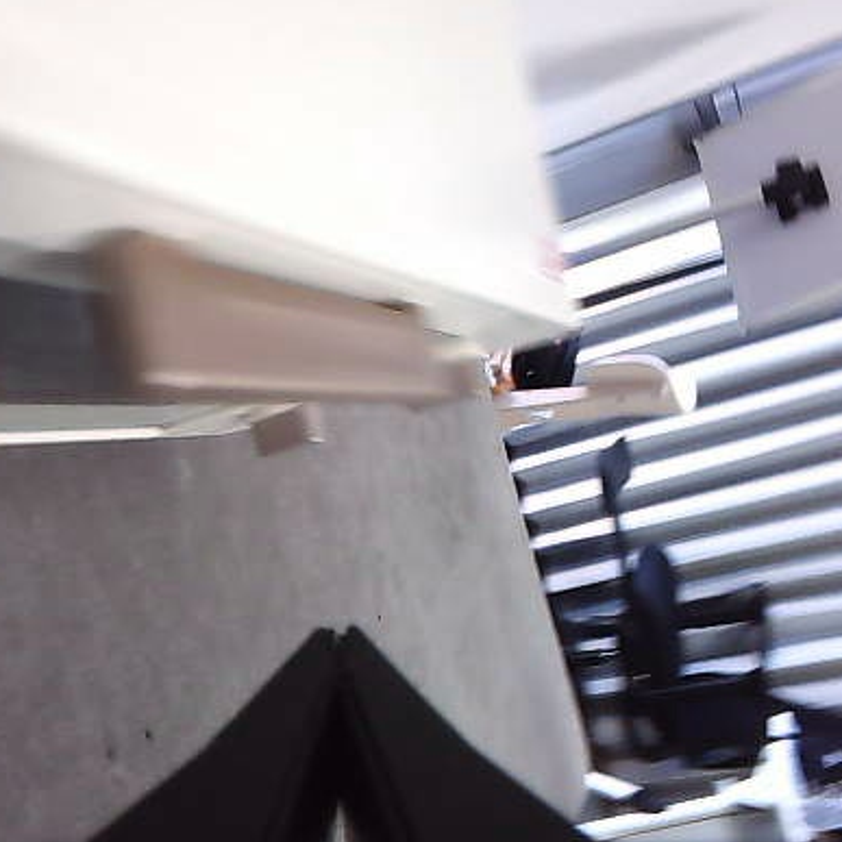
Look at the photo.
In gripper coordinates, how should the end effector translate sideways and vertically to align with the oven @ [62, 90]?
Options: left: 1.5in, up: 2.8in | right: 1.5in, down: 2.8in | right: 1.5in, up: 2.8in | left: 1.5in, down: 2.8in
left: 1.5in, up: 2.8in
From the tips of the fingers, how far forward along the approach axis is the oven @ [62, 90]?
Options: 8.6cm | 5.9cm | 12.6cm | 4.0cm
4.0cm
